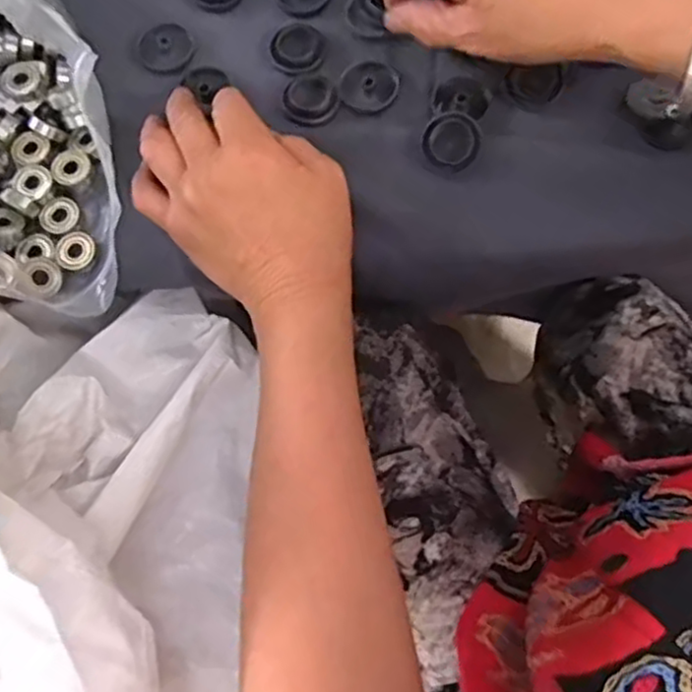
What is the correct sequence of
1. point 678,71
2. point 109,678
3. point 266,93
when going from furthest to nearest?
point 266,93, point 678,71, point 109,678

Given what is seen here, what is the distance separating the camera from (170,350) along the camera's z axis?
40.0 cm

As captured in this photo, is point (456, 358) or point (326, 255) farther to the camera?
point (456, 358)

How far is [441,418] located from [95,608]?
0.21 meters

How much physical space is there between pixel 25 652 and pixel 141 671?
0.07m

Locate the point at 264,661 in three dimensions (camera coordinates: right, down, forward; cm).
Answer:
(-3.0, 11.6, 25.7)

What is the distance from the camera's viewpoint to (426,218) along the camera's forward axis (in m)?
0.38

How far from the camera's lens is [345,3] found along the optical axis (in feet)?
1.40

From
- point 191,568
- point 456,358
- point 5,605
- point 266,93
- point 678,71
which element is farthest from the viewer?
point 456,358

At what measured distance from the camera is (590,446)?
1.585 ft

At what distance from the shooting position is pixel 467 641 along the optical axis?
359 millimetres

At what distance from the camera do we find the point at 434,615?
1.309ft

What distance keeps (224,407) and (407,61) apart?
0.742 feet

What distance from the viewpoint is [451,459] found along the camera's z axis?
0.40m

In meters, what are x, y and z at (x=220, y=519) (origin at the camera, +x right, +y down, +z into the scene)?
(-0.068, 0.093, 0.379)

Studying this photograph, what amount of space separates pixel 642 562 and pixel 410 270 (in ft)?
0.62

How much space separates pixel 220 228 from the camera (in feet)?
1.16

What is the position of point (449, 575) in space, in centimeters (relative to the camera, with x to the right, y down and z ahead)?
(5.9, 13.1, 39.7)

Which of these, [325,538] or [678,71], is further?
[678,71]

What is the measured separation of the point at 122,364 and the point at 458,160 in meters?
0.21

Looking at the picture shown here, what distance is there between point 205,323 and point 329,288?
103 millimetres

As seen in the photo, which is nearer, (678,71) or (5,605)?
(5,605)

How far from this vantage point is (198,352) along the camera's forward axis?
0.41 metres
